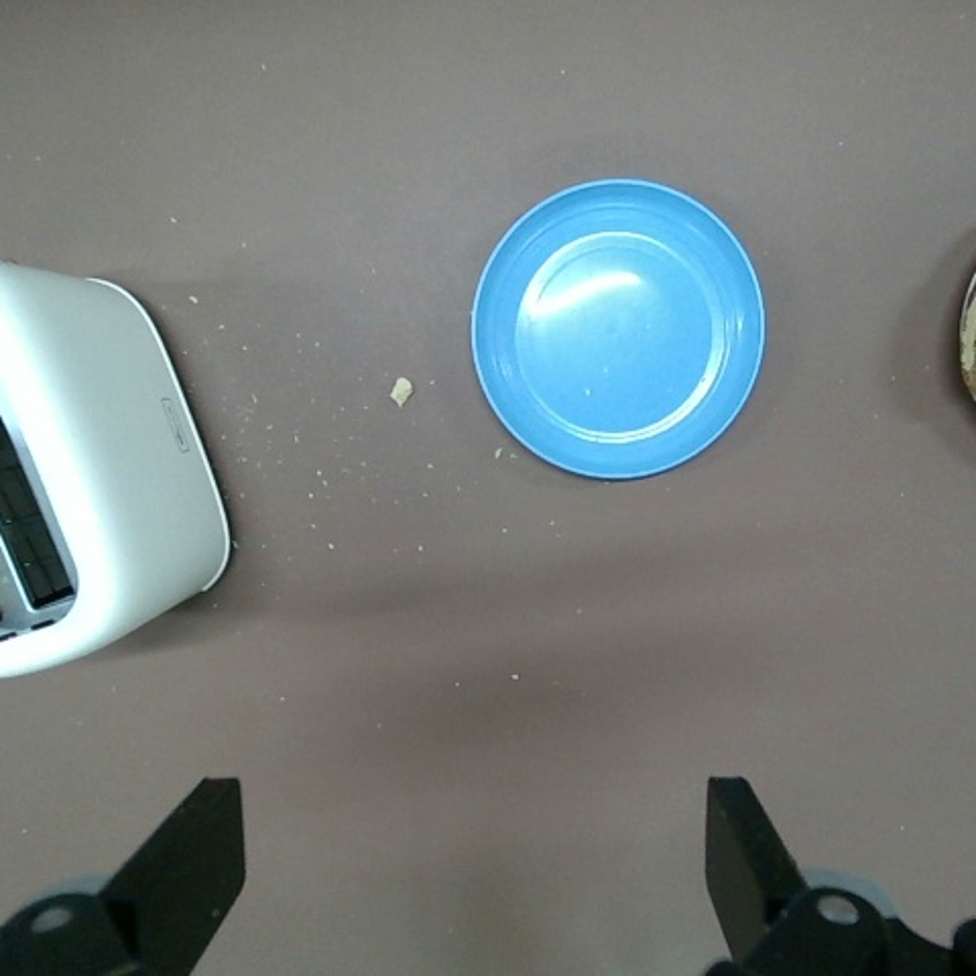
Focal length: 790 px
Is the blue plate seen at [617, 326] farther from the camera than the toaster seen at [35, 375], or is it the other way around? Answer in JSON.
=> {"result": "blue plate"}
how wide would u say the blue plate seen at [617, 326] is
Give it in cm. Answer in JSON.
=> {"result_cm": 19.5}
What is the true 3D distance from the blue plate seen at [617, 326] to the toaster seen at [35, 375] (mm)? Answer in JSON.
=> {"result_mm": 350}
